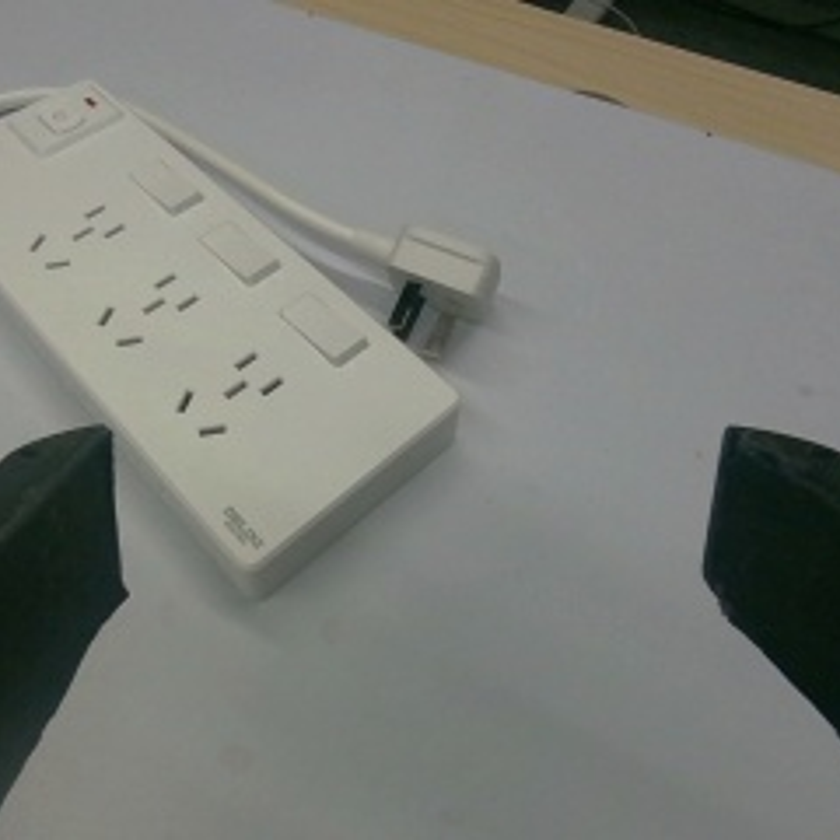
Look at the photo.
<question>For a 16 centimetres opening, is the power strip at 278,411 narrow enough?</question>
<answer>yep</answer>
